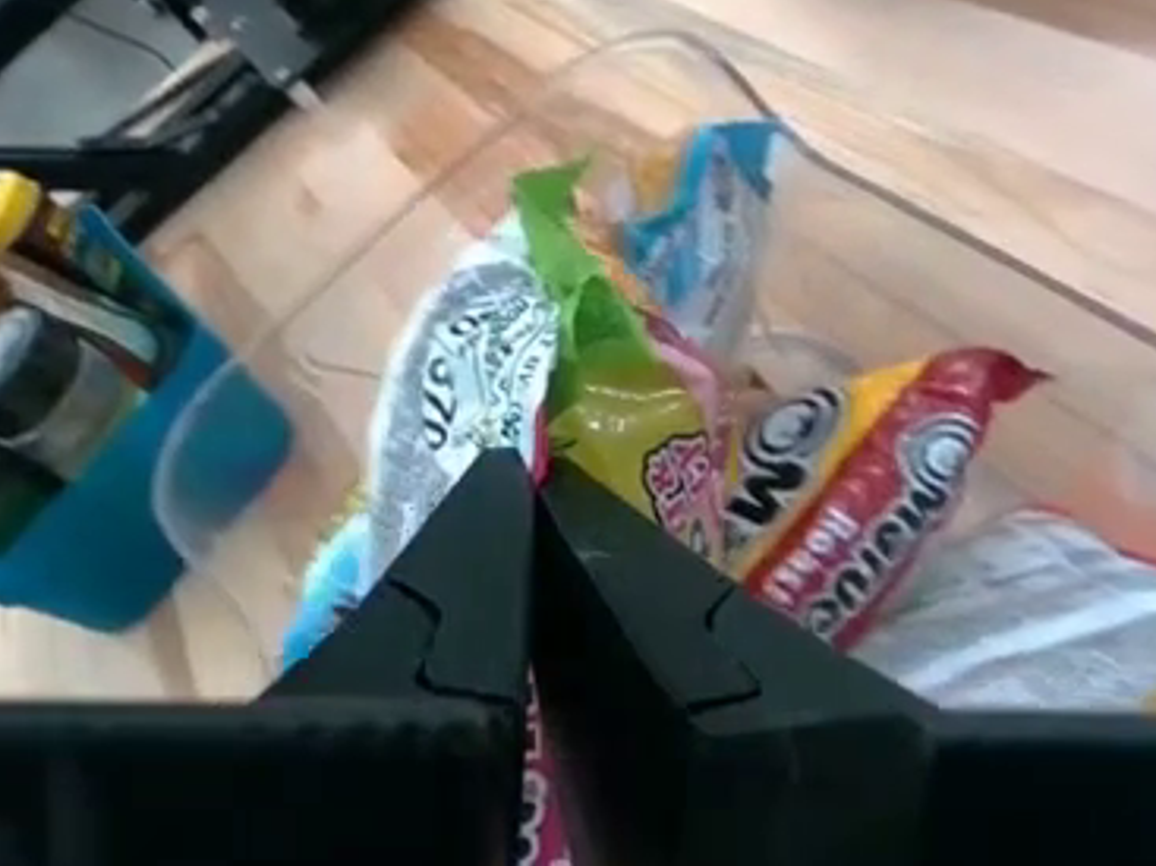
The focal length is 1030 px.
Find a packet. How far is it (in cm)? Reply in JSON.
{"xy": [852, 477], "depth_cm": 18.2}
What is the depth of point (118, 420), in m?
0.367
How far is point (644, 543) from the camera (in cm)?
8.0
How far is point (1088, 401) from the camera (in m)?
0.244
